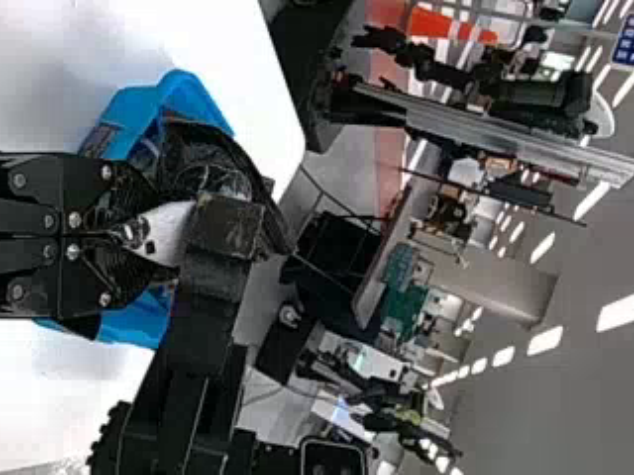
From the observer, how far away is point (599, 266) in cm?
511.4

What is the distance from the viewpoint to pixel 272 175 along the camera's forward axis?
72.4 centimetres

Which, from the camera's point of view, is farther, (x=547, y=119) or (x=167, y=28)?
(x=547, y=119)

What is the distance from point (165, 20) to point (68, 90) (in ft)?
0.405

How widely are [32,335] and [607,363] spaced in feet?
15.654

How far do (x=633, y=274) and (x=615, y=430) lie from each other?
1597 millimetres

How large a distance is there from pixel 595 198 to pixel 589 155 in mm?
5303

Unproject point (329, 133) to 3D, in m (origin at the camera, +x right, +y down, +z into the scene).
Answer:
(0.058, -0.496, 2.046)

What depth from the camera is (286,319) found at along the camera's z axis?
337.3 cm

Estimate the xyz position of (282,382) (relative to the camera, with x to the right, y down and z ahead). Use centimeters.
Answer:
(-27.0, 111.7, 327.4)

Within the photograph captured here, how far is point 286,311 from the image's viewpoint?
3379 millimetres

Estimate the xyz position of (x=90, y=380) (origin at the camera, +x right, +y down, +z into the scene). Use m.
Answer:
(-0.269, 0.171, 0.491)

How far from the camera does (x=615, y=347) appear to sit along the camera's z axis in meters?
4.023

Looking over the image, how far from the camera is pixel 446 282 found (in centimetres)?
724.6

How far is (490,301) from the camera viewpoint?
22.574ft

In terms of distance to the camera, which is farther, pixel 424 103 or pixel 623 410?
pixel 623 410

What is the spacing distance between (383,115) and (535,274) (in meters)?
5.815

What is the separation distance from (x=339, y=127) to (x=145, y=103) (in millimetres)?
1874

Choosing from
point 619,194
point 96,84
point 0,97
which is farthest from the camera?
point 619,194

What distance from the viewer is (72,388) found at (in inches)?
18.47

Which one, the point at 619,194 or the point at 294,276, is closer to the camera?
the point at 294,276

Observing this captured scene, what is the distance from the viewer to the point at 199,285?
164mm

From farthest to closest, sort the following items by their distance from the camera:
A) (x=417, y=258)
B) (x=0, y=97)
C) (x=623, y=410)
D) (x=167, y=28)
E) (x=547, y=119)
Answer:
1. (x=623, y=410)
2. (x=417, y=258)
3. (x=547, y=119)
4. (x=167, y=28)
5. (x=0, y=97)
